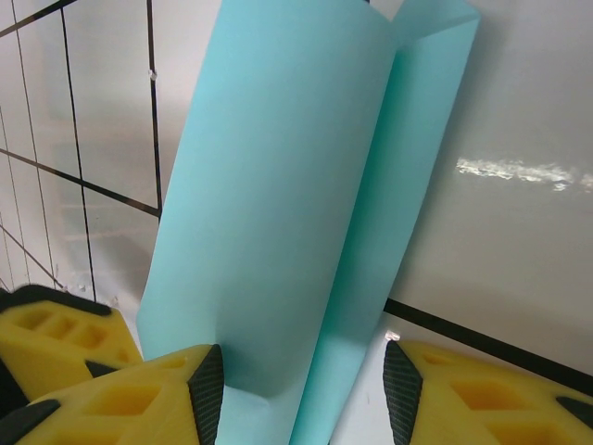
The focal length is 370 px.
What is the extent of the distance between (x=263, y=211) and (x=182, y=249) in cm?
2.4

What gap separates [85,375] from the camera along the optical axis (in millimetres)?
120

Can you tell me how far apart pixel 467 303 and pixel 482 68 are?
0.048 m

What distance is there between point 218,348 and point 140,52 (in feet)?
0.422

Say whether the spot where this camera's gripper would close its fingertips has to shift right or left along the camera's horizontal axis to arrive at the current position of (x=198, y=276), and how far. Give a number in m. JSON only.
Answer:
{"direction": "left", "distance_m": 0.026}

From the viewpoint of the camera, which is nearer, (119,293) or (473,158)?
(473,158)

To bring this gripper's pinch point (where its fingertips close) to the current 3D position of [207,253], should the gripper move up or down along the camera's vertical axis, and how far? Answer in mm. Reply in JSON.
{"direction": "up", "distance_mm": 28}

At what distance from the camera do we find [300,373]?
0.315 feet

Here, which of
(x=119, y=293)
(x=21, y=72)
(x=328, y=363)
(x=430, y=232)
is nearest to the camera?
(x=430, y=232)

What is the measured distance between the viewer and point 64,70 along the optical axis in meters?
0.217

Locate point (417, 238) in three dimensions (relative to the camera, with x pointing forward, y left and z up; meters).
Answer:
(0.084, -0.028, -0.003)

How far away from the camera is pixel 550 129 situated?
2.51 inches

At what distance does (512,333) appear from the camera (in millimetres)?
74

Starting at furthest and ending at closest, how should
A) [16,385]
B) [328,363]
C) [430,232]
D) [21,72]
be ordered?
[21,72]
[16,385]
[328,363]
[430,232]

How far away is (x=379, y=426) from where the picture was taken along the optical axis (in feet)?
0.334

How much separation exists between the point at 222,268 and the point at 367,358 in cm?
4.8

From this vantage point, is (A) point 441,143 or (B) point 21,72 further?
(B) point 21,72

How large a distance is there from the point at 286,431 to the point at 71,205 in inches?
8.70

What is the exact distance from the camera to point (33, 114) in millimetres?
274

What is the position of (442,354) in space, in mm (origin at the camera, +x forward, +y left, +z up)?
(79, -32, -28)

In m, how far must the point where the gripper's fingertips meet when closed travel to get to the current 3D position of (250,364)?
0.014

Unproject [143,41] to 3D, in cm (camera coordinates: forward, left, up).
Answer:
(15.0, 6.3, 7.7)

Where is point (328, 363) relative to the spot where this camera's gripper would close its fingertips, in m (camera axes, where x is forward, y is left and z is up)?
(0.011, -0.007, -0.005)

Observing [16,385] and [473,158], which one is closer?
[473,158]

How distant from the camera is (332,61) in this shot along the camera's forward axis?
0.070 meters

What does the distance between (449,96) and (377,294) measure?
1.89 inches

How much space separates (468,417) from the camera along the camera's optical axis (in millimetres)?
57
